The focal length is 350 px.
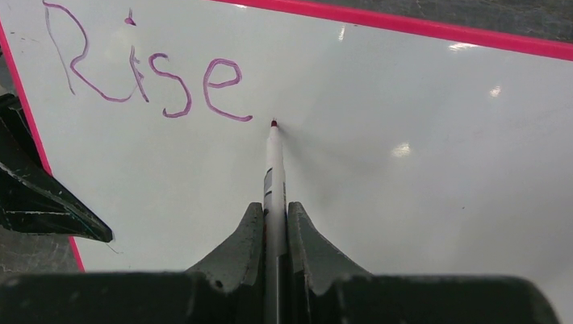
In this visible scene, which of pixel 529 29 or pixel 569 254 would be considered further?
pixel 529 29

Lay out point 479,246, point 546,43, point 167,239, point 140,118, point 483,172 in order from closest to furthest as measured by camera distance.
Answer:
point 546,43, point 483,172, point 479,246, point 140,118, point 167,239

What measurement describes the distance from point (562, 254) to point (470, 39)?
0.127m

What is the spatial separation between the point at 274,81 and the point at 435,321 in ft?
0.524

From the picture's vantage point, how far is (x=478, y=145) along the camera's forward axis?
0.167m

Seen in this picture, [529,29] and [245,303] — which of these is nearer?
[245,303]

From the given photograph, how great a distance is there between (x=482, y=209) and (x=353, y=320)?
17.6 centimetres

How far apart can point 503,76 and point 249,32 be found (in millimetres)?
116

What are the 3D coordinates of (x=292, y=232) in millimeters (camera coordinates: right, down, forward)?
(2, 22, 110)

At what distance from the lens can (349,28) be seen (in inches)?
6.24

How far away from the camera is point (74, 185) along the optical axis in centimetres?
26.3

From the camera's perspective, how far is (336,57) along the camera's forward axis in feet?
0.544

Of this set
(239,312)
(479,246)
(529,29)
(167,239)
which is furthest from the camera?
(529,29)

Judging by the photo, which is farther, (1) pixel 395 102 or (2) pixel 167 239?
(2) pixel 167 239

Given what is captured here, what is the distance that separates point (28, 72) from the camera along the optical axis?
0.220 m

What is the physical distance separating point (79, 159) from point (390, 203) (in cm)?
21.5

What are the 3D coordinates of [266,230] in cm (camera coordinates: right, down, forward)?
(-0.7, 2.4, 12.3)

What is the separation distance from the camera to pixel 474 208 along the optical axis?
18.3 cm

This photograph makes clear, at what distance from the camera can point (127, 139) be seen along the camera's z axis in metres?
0.226

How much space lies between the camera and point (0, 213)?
0.265 metres

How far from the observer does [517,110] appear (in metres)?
0.155

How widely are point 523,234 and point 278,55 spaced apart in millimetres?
159

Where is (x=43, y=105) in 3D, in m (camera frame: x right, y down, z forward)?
(-0.164, -0.038, 0.231)
